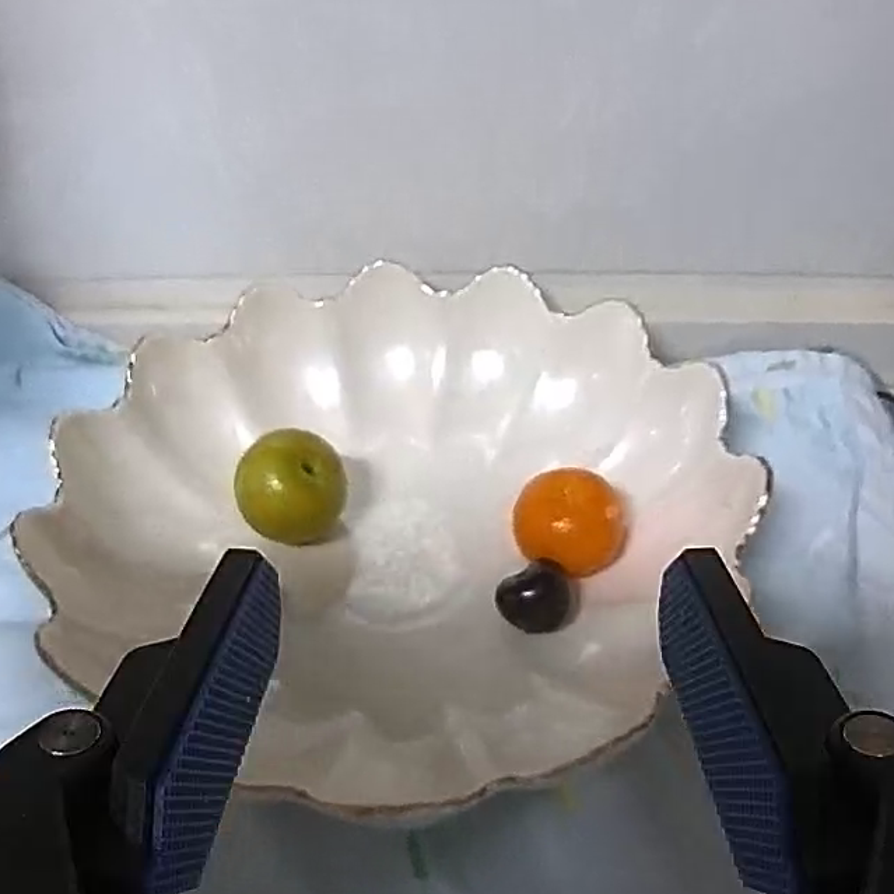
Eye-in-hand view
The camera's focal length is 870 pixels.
(1) Which half of the photo could you skip when looking for the green fruit at column 290, row 481, left or right?
Solution: right
(2) If the aim is to nudge the green fruit at column 290, row 481 so it ends up further from the dark plum, should the gripper contact the green fruit at column 290, row 481 on its right or left side from the camera's perspective?
Solution: right
